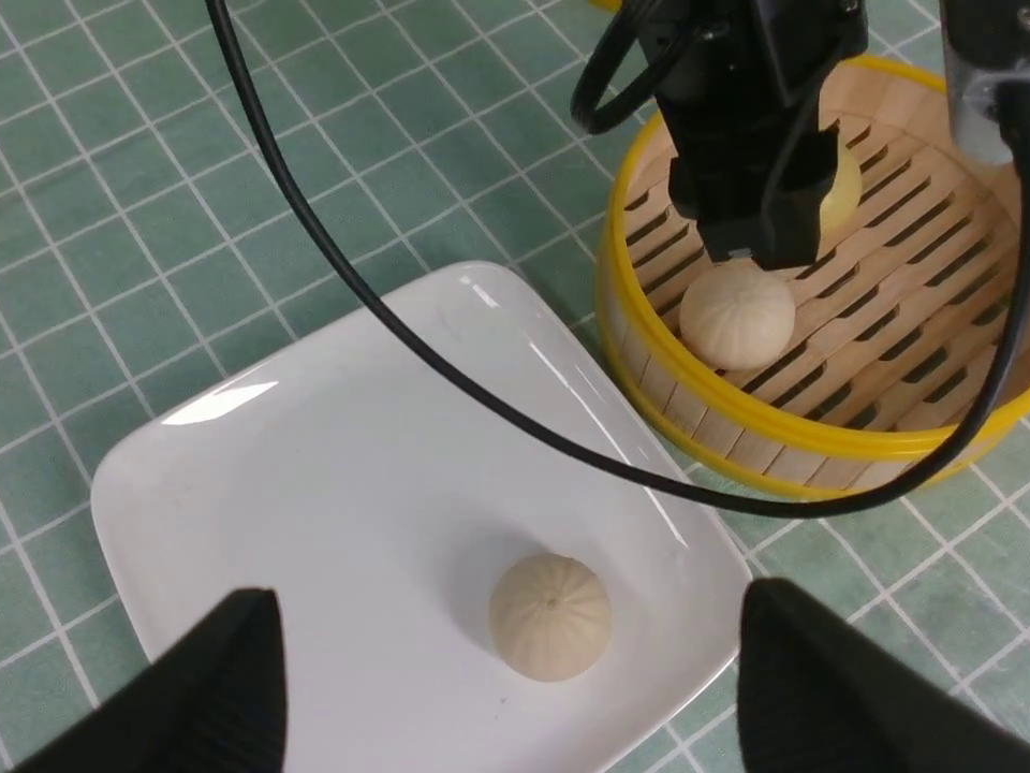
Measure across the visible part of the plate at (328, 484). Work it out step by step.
True size ≈ 27.3 cm
Edge pixels: (136, 431), (654, 730)
Size in the image = sqrt((654 - 136)^2 + (730 - 431)^2) = 598 px
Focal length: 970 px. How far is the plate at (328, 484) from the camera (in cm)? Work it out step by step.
Depth = focal length * true size / size in the image = 970 * 27.3 / 598 = 44.3 cm
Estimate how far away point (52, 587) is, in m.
0.451
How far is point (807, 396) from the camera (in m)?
0.468
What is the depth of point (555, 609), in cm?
40.0
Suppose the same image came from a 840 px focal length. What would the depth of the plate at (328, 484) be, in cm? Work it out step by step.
Depth = focal length * true size / size in the image = 840 * 27.3 / 598 = 38.3 cm
